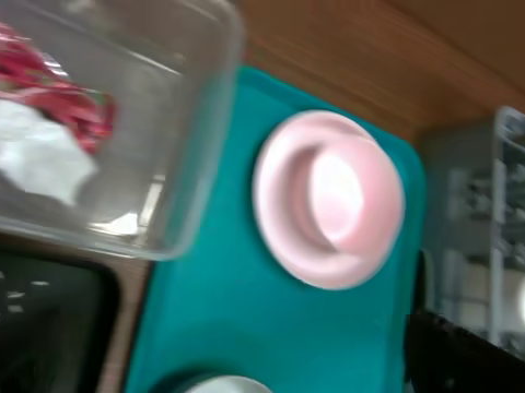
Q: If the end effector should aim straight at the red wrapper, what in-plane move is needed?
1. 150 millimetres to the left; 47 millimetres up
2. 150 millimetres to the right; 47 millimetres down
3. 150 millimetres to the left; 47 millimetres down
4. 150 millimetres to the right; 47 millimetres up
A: 1
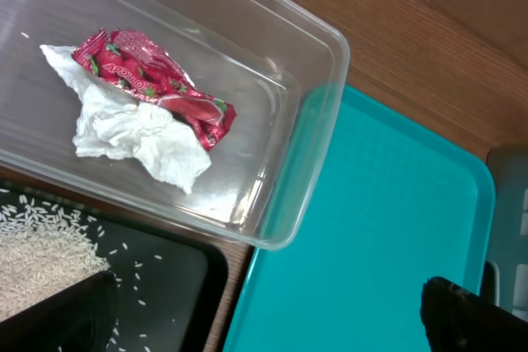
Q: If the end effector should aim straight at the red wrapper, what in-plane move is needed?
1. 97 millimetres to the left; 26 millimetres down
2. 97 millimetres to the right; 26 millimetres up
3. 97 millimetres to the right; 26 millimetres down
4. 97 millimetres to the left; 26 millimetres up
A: 4
